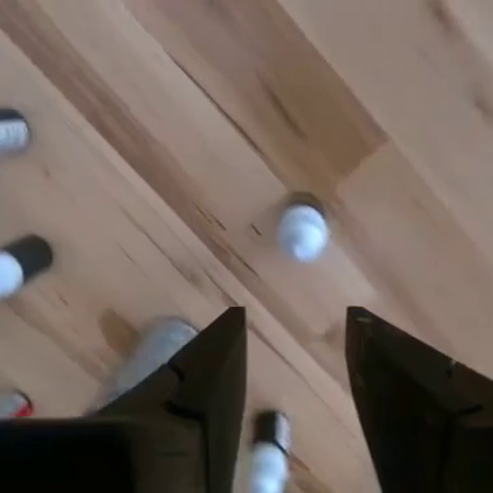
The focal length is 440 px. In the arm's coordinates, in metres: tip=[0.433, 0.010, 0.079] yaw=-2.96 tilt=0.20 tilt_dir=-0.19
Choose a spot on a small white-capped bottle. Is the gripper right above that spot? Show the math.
Small white-capped bottle: pixel (300, 229)
Going straight down, the gripper lands at: (313, 266)
Gap right in the image ≈ -0.005 m
Gap up in the image ≈ 0.013 m
Image right, in the arm's axes = (cos(yaw), sin(yaw)) = (cos(-2.96), sin(-2.96)) = (-0.984, -0.181)
Image up, in the arm's axes = (-sin(yaw), cos(yaw)) = (0.181, -0.984)
Move = gap right × image right + gap up × image up = -0.005 × (-0.984, -0.181) + 0.013 × (0.181, -0.984) = (0.007, -0.012) m
Goal = tip + move = (0.433, 0.010) + (0.007, -0.012) = (0.440, -0.002) m
Length of the move = √(0.007² + (-0.012)²) = 0.014 m
Lined up (within 0.02 m)? 0.014 < 0.02, so yes
